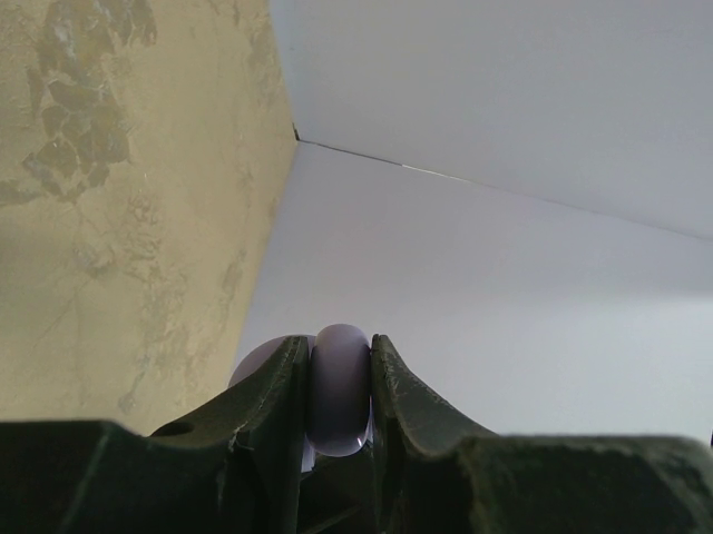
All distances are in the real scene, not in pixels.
What distance is there between the spot at pixel (175, 45) and the spot at pixel (202, 372)?
=> 16.6 in
Please report the distance between the lens and the spot at pixel (202, 372).
=> 23.6 in
how far away is the spot at pixel (152, 254) from the camera in this shot
=> 14.9 in
which one closer to camera, the spot at pixel (175, 45) or the spot at pixel (411, 142)?
=> the spot at pixel (175, 45)
Checking: how far is the spot at pixel (683, 193) from my camera right now?
=> 29.3 in
